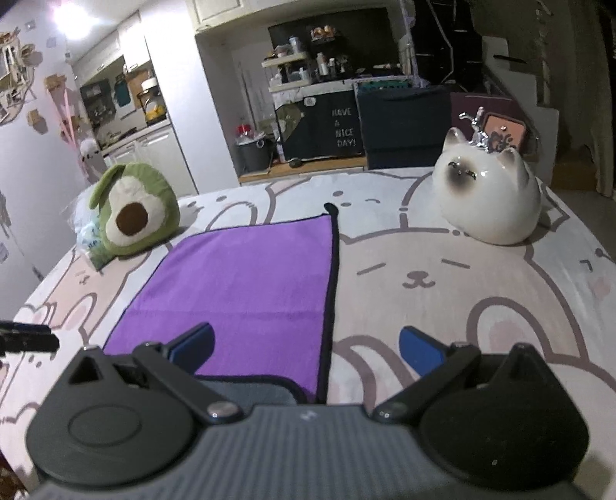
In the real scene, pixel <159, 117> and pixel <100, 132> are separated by 1.40 m, point to point.
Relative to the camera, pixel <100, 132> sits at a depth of 2.52 m.
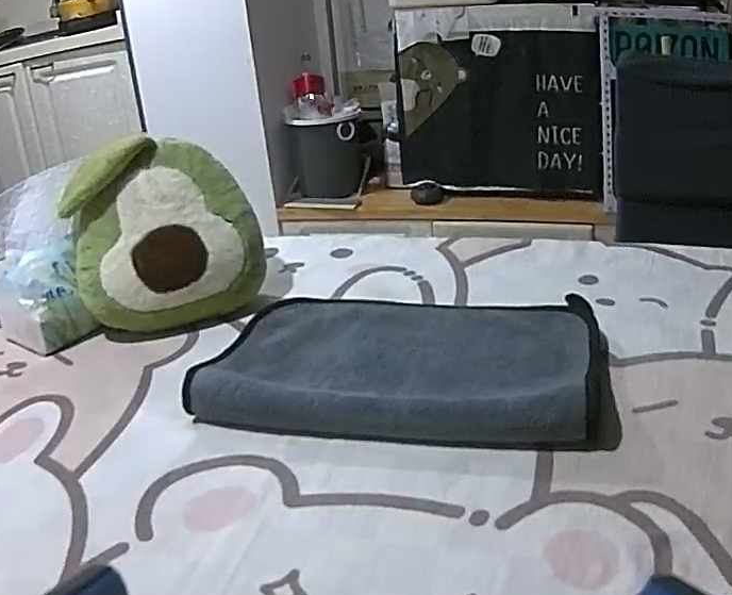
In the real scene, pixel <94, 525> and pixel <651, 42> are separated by 2.03 m, point to point.
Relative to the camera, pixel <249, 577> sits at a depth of 0.43 m.
